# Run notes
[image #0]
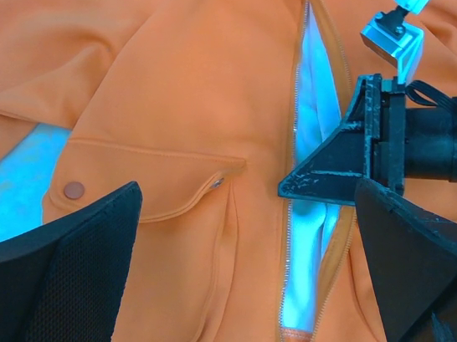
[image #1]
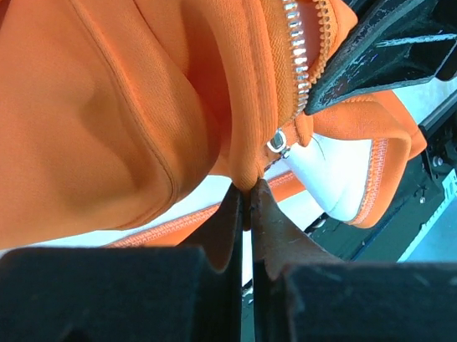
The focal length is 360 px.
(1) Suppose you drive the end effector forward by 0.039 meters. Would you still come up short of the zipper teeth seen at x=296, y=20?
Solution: No
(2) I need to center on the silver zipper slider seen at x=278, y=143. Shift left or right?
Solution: Right
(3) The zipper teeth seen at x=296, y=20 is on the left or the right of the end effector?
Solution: Right
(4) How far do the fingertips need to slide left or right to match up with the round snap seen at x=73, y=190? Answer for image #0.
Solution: 0.145 meters left
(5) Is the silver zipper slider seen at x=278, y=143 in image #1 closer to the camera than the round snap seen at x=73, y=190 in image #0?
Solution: Yes
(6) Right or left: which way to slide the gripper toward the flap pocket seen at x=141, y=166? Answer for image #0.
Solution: Left
